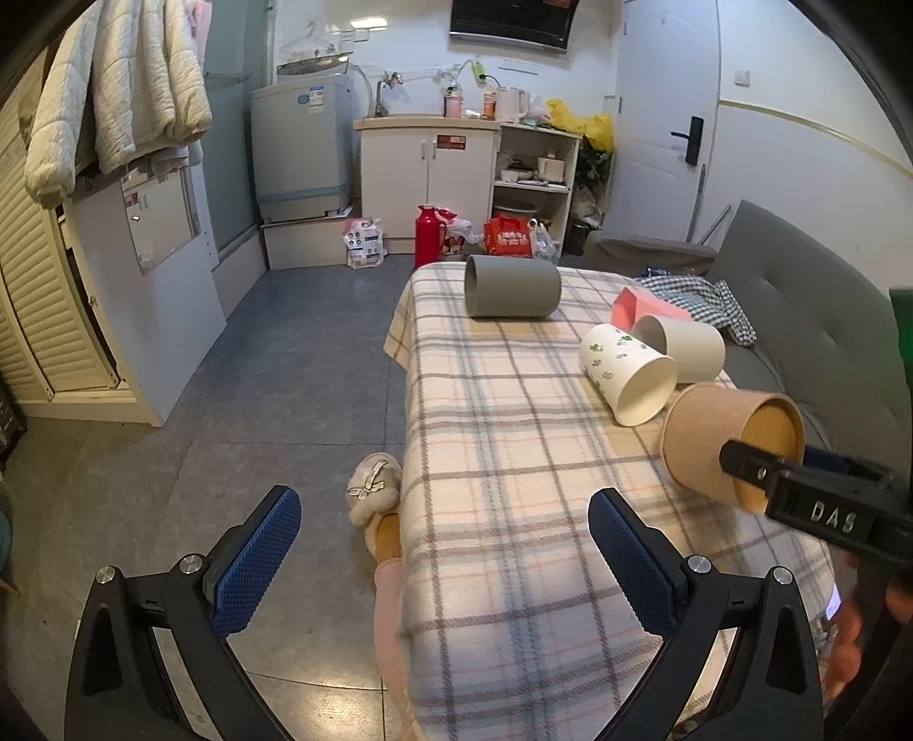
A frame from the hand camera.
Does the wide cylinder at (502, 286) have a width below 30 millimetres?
No
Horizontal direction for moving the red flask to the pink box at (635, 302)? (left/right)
right
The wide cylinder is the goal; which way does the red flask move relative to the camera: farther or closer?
closer
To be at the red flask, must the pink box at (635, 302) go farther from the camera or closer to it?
farther
